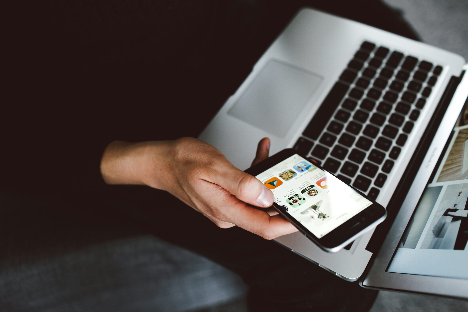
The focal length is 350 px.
Of the smartphone at (317, 200) and the keyboard key at (326, 111), the bigger one in real life is the smartphone.
The true width of the trackpad is 4.7 inches.
Taking depth into account, the trackpad at (275, 98) and the smartphone at (317, 200) are 7.1 inches apart.
Side to side, the width of the smartphone at (317, 200) is about 2.7 inches.
